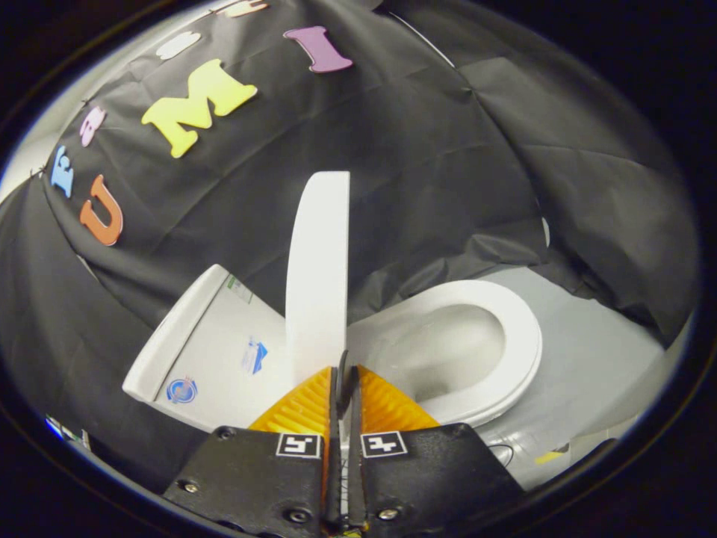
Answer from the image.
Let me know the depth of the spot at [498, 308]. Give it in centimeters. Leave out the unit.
39.6
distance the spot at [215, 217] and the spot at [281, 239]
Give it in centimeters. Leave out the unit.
29.5
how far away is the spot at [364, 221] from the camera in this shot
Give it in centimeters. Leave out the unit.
95.9
